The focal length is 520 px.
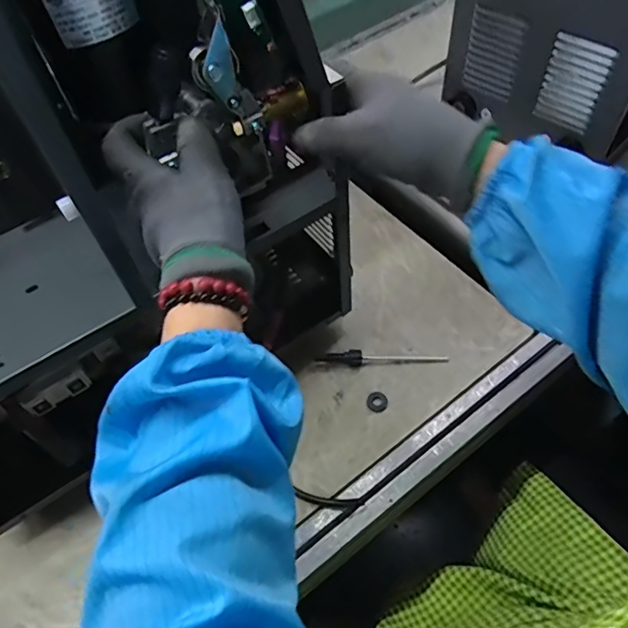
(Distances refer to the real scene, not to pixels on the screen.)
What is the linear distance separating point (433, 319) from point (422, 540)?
2.543 ft

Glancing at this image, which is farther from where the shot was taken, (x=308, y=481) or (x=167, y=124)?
(x=308, y=481)

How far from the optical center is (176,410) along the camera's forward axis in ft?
0.904

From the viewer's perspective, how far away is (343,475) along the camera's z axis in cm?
52.2

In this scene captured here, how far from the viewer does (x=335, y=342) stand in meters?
0.608

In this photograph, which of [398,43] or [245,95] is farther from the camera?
[398,43]

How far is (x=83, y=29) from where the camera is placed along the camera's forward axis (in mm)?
333

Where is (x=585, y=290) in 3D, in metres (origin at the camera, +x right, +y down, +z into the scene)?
(0.161, -0.014, 0.306)

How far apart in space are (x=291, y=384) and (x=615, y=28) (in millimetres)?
528

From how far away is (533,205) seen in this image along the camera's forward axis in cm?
30.2

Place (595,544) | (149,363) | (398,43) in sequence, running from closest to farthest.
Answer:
(149,363) < (595,544) < (398,43)

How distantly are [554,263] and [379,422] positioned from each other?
0.944 feet

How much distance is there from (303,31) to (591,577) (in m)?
0.598

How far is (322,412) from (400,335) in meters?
0.131

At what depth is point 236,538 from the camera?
0.249 meters

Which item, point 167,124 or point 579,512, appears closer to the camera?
point 167,124

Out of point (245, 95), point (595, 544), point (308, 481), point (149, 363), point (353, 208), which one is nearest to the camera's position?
point (149, 363)

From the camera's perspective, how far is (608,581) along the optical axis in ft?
1.785

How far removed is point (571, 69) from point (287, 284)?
0.416 meters

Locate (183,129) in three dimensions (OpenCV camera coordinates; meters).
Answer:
(-0.089, -0.126, 0.354)

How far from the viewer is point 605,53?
56.6cm

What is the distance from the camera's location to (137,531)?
0.238 metres

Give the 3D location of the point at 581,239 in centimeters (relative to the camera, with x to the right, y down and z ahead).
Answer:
(15.3, -4.3, 29.7)
